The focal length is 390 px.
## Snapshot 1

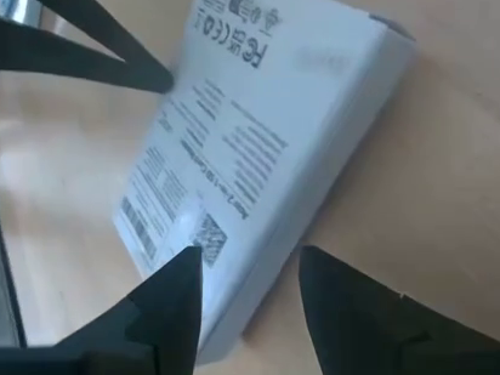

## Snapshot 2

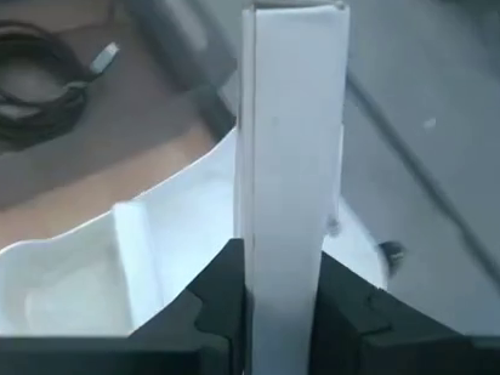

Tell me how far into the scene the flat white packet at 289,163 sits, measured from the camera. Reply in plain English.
66 mm from the camera.

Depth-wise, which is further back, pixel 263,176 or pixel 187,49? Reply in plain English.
Pixel 187,49 is further.

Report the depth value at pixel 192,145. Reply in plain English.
That's 318 mm.

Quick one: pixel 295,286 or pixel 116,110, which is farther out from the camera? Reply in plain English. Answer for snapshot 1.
That would be pixel 116,110.

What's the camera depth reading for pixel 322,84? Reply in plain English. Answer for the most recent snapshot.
I'd say 62 mm.

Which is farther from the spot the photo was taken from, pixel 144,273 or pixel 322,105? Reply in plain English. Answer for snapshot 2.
Looks like pixel 144,273.

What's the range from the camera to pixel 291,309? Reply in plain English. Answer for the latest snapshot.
Estimated at 75 mm.

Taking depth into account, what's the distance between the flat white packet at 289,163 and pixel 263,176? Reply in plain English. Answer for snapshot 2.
5 mm

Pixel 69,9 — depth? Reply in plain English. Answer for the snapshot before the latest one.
Estimated at 129 mm.

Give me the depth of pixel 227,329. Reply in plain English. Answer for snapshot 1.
About 124 mm from the camera.

